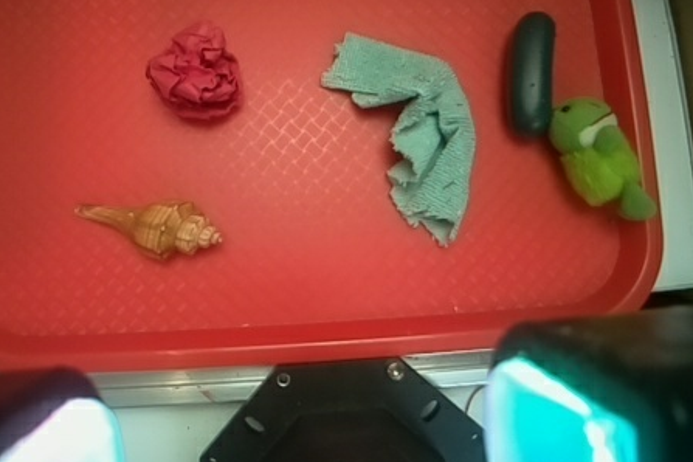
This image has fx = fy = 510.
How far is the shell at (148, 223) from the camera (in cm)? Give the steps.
Physical size ~ 2.6 cm
Endpoints: (148, 206), (149, 255)
Size in the image = sqrt((149 - 148)**2 + (255 - 206)**2) = 49 px
Depth = focal length * physical size / size in the image = 510 * 2.6 / 49 = 27.1 cm
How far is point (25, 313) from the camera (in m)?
0.279
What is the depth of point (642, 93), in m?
0.285
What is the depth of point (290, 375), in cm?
26.8
